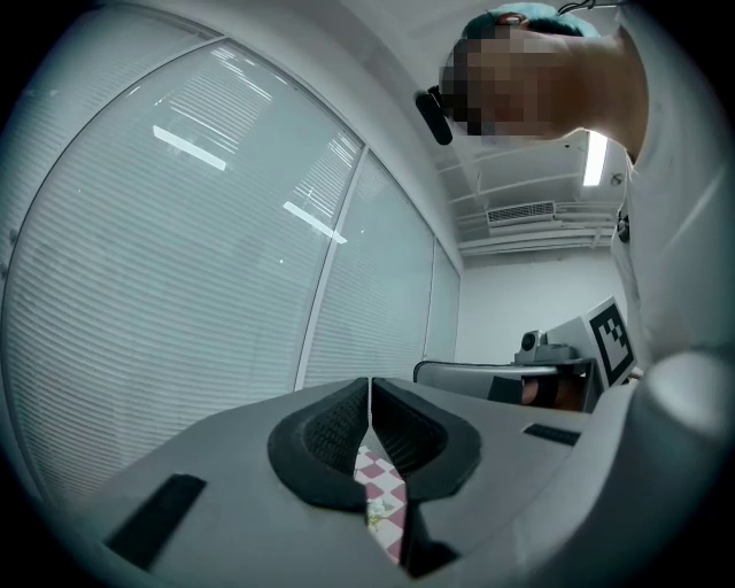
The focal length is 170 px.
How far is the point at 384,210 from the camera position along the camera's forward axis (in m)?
1.027

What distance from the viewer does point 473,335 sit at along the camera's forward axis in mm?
2113

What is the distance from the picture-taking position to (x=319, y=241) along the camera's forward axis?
684 mm

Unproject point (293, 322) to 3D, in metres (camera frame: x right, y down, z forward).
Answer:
(-0.275, 0.110, 0.593)

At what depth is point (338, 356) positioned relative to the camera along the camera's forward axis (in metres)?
0.726

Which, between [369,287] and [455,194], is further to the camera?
[455,194]

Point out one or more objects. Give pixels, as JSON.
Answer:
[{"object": "blinds", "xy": [172, 287]}]

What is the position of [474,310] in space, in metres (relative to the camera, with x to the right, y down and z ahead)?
(1.498, 0.269, 2.234)

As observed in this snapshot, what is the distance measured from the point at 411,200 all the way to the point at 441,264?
77.7 centimetres

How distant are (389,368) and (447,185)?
249.2 centimetres

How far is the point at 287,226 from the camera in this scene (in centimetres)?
58.2

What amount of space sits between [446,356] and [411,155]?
2.163m

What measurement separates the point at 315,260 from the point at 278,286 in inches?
7.20

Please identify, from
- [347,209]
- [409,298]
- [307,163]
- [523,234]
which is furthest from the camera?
[523,234]

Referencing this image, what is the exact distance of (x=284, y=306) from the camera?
0.572m

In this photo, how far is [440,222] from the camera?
1796mm

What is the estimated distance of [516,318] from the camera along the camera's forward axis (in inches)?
75.07

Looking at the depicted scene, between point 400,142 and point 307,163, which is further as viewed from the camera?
point 400,142
